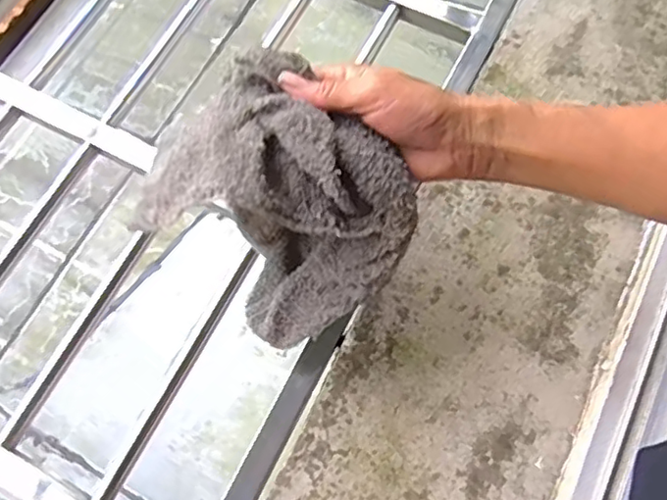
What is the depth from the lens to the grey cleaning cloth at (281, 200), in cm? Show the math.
Edge pixels: (191, 120), (380, 289)
Actual size parallel to the image plane ≈ 16.4 cm
Size in the image = √((380 - 191)² + (289 - 120)²) = 254 px
Focal length ≈ 610 px
Depth = focal length · actual size / size in the image = 610 · 16.4 / 254 = 39.4 cm
